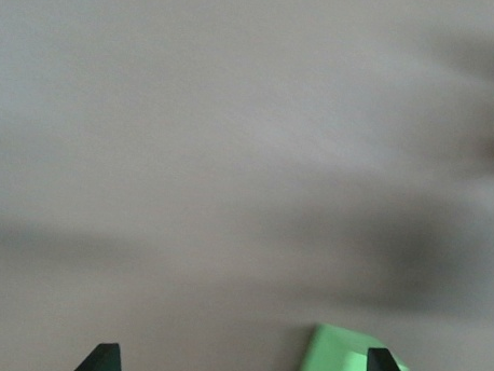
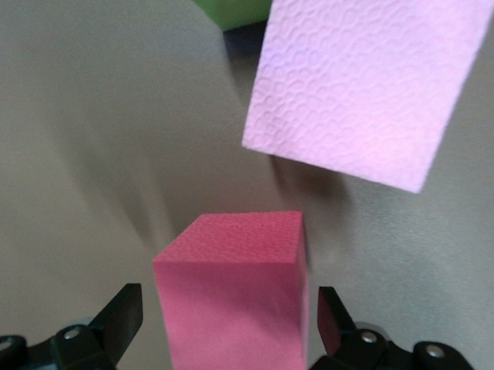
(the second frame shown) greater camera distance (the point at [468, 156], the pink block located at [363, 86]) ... point at [468, 156]
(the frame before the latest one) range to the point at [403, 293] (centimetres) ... 40.5
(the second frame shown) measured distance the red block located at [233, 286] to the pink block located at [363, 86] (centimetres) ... 8.6
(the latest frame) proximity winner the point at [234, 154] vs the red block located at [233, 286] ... red block located at [233, 286]
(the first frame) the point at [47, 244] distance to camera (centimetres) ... 33.4
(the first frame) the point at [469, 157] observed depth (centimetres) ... 40.2
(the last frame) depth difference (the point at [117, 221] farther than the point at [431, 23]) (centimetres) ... 10.9
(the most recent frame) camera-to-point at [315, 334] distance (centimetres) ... 18.4
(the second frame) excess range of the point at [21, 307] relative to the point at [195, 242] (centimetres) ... 8.8
